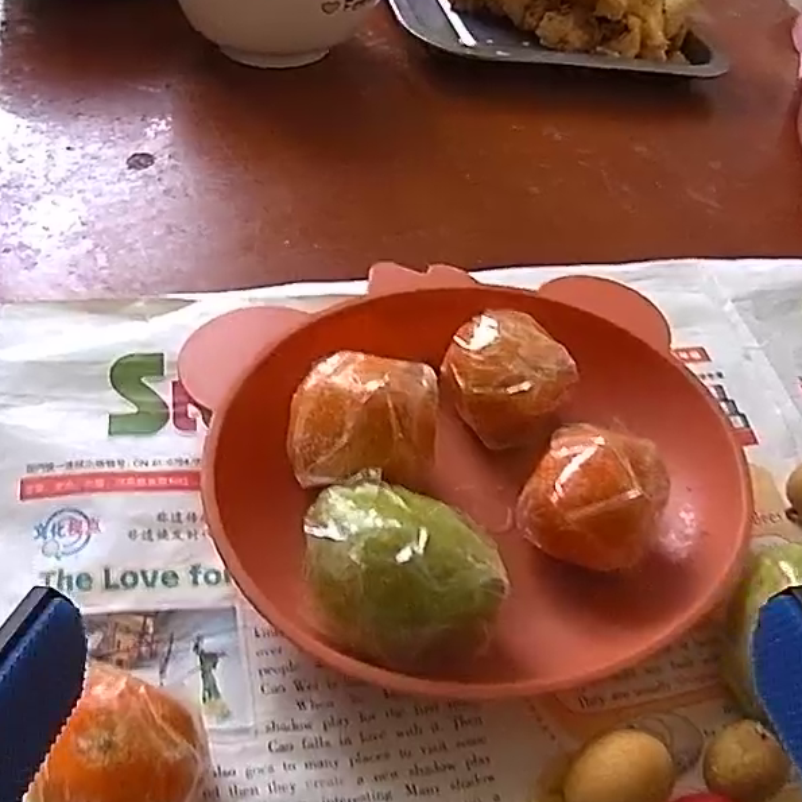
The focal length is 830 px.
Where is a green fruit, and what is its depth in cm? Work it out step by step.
Position in the image: (403, 581)
Edge pixels: (307, 546), (498, 613)
Apparent size = √((498 - 307)² + (613 - 546)²) = 202 px
Real size ≈ 4.7 cm
Distance = focal length · real size / apparent size = 830 · 4.7 / 202 = 19.3 cm
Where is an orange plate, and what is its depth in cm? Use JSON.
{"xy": [568, 630], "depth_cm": 21.7}
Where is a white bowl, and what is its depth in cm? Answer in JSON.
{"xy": [262, 27], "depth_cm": 36.6}
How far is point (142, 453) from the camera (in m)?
0.24
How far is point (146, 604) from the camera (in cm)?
20.7
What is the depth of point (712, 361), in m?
0.30
